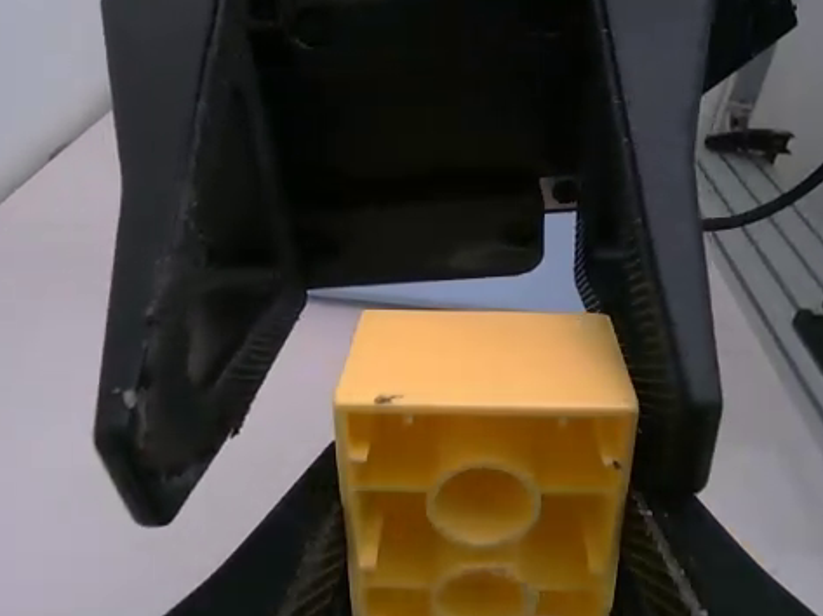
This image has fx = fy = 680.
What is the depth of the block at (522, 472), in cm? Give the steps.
Actual size ≈ 3.1 cm
Opposite edges: (338, 472), (630, 472)
Size in pixels = 630 − 338 = 292 px
Depth = focal length × actual size ÷ size in pixels = 680 × 3.1 ÷ 292 = 7.2 cm
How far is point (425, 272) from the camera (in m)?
0.146
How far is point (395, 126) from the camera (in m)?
0.132
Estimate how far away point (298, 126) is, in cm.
13.1
